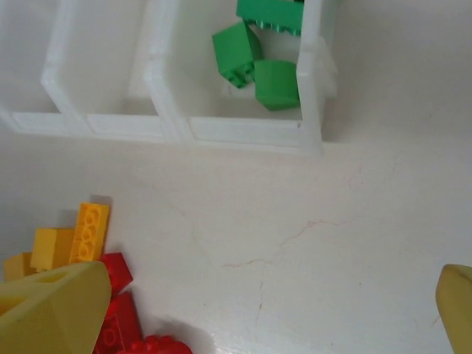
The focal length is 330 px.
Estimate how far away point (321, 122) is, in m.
0.238
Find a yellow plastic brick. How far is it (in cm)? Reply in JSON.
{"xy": [90, 229], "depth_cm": 33.0}
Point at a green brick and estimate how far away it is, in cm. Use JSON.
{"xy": [276, 13], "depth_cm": 26.3}
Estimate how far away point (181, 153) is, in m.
0.316
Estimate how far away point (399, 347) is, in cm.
21.7
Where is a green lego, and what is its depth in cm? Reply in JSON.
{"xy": [237, 46], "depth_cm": 26.9}
